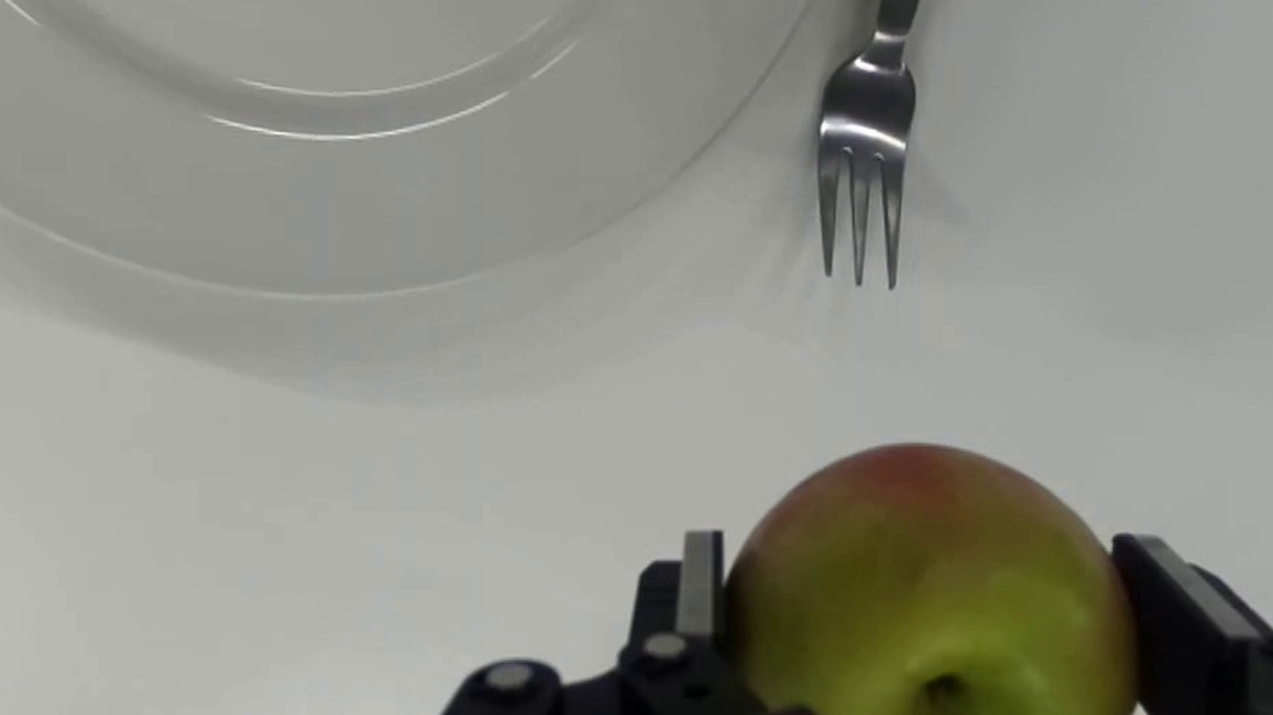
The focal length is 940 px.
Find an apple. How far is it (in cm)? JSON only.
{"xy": [929, 599], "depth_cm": 13.6}
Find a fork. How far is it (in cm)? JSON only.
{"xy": [868, 108], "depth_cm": 24.6}
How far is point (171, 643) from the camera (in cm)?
27.1
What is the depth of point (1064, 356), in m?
0.280
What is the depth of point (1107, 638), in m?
0.141
